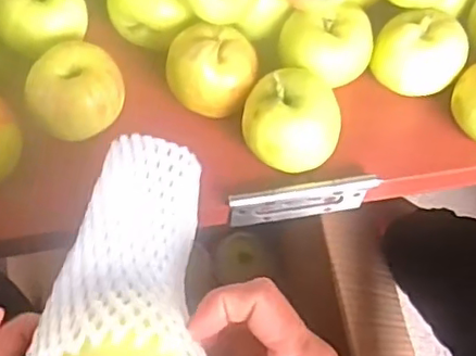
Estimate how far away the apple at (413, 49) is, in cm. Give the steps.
Edge pixels: (372, 52), (469, 52)
Physical size ≈ 6.7 cm
Apparent size = 469 − 372 = 97 px
Focal length ≈ 650 px
Depth = focal length × physical size / apparent size = 650 × 6.7 / 97 = 44.9 cm
